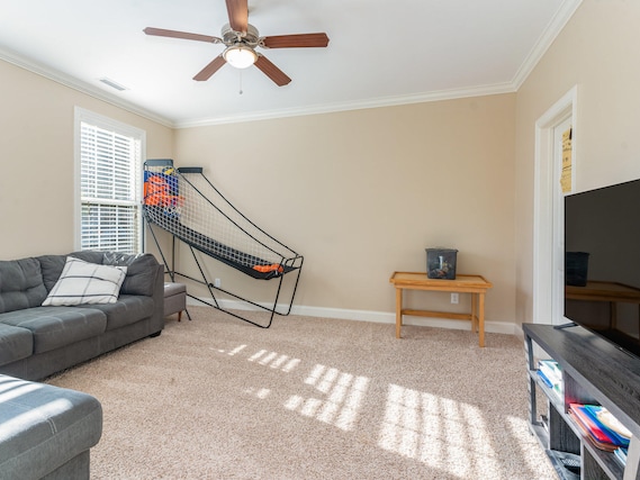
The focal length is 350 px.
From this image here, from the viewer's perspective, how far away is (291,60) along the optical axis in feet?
9.93

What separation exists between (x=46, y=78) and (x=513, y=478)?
451 cm

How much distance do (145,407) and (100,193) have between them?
8.84 feet

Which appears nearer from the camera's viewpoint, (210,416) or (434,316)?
(210,416)

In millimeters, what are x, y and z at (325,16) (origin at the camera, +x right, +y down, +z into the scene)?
(35, -1562, 2432)

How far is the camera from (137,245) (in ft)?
14.3

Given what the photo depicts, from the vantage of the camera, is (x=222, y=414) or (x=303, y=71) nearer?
(x=222, y=414)

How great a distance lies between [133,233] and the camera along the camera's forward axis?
426 centimetres

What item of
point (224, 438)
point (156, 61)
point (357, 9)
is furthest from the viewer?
point (156, 61)

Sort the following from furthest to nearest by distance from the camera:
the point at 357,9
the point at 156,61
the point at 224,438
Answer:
the point at 156,61 > the point at 357,9 > the point at 224,438

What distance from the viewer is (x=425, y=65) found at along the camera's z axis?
3185 mm

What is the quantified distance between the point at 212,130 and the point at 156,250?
1.76 m

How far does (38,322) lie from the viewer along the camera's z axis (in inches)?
88.5

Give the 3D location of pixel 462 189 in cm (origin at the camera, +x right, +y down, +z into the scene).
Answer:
(152, -54, 378)

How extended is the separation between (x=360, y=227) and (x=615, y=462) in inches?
123

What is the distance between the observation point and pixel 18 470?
3.36ft

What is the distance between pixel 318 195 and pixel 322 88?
1.20 m

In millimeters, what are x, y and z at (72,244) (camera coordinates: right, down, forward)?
(-2509, 46, 3419)

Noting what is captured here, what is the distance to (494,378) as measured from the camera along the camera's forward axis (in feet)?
8.35

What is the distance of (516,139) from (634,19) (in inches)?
76.6

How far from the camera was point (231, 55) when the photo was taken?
233cm

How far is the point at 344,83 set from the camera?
354 centimetres

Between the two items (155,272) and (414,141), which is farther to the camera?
(414,141)
